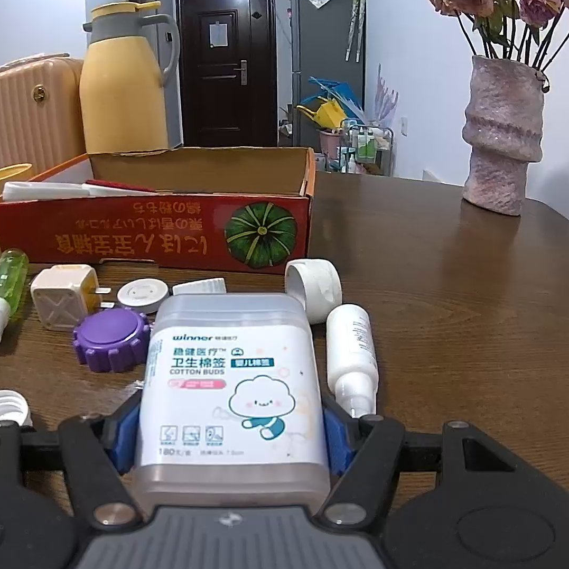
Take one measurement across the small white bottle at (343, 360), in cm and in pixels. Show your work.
Physical span ≈ 2.7 cm
Endpoints: (326, 361), (376, 360)
Apparent span = √((376 − 326)² + (361 − 360)²) = 50 px
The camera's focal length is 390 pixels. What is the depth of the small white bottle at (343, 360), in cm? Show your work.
Depth = focal length × physical span / apparent span = 390 × 2.7 / 50 = 21.1 cm
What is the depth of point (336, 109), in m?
2.347
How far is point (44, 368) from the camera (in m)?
0.240
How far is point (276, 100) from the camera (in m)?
4.040
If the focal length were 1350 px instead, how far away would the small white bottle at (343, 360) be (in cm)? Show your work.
Depth = focal length × physical span / apparent span = 1350 × 2.7 / 50 = 72.9 cm
